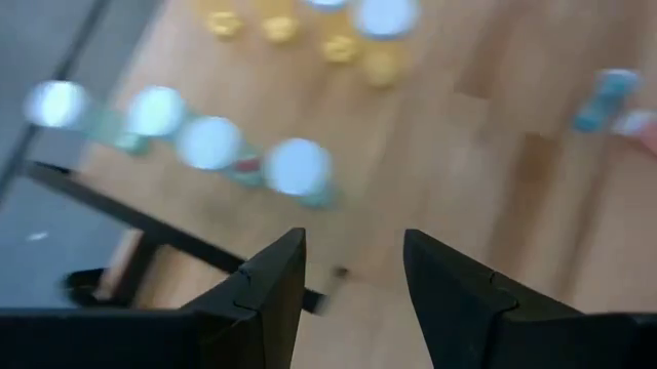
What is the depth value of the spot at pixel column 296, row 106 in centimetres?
around 22.2 cm
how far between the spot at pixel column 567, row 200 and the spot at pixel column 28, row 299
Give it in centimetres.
around 176.9 cm
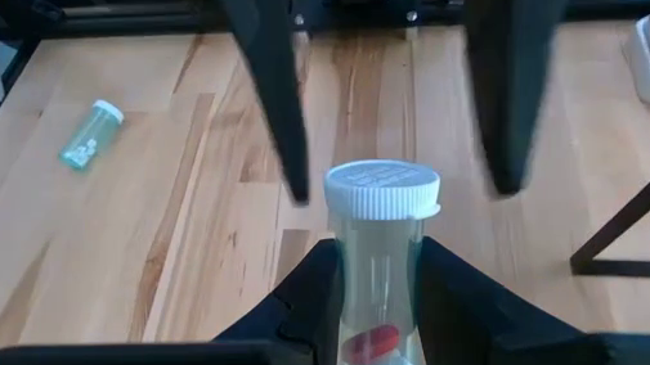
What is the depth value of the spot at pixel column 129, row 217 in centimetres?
around 34.1 cm
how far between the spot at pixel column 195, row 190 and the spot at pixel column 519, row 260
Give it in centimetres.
around 25.3 cm
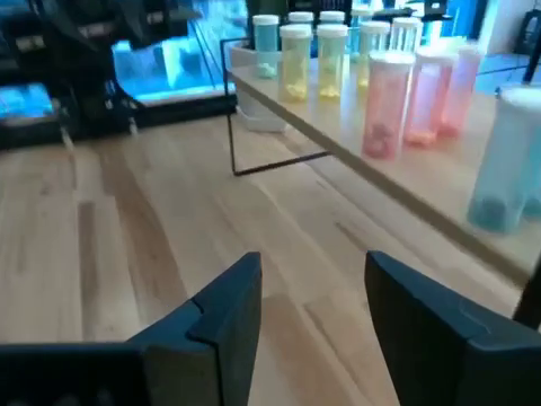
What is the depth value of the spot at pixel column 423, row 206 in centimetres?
around 19.3 cm
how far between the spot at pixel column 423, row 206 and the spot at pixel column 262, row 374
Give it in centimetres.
around 16.9 cm
